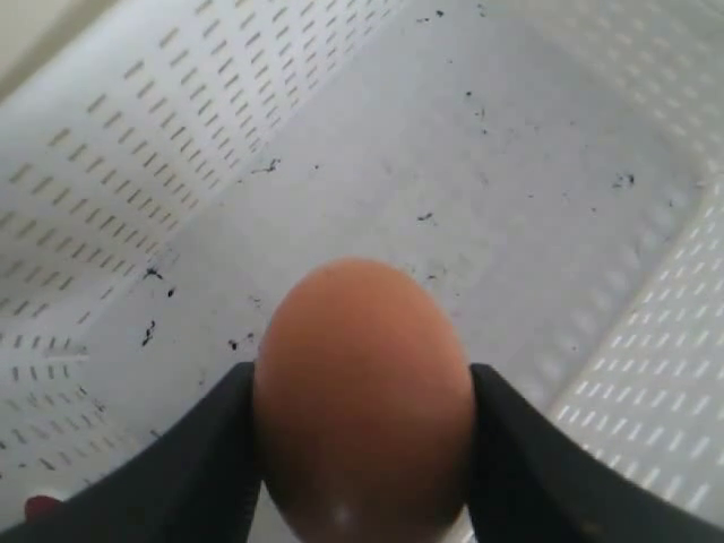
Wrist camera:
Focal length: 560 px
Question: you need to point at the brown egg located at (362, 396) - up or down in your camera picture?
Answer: Up.

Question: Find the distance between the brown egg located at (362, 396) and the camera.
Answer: 9.3 cm.

